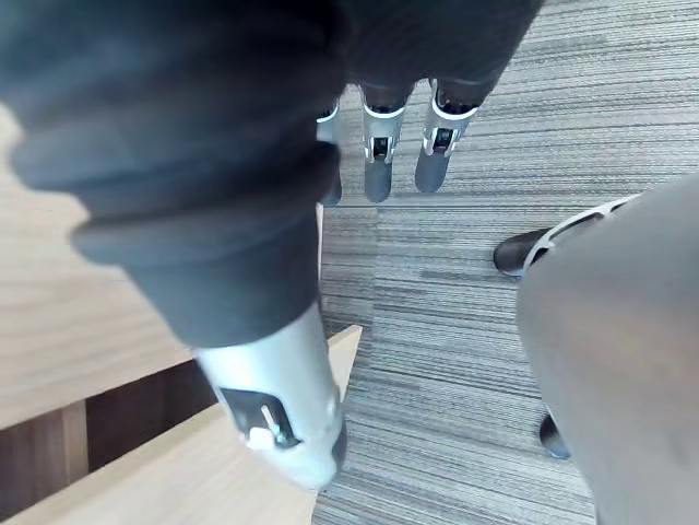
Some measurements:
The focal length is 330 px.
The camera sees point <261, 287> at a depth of 50 millimetres.
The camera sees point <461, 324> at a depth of 591 millimetres.
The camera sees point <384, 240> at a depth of 635 millimetres.
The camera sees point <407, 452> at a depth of 640 millimetres.
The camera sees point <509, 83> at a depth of 538 millimetres.
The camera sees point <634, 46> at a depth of 474 millimetres.
